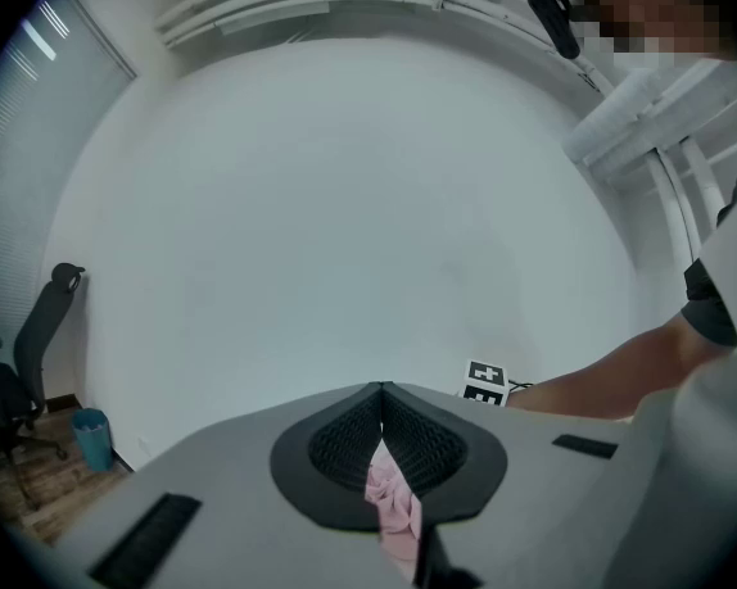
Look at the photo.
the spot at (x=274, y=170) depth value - 42.5 cm
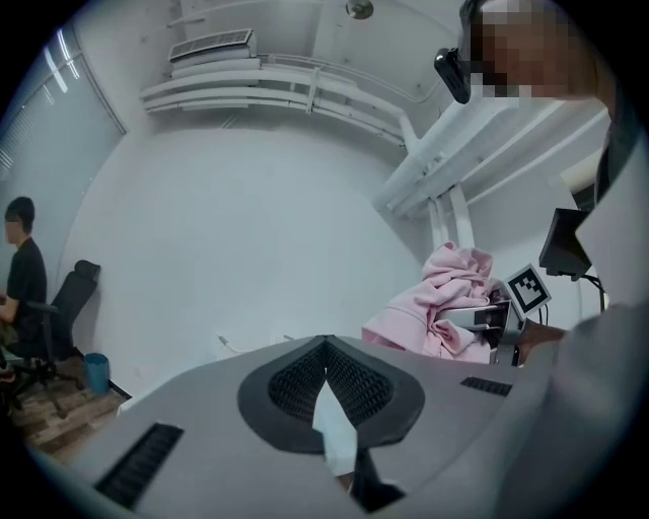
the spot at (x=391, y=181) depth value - 97.0 cm
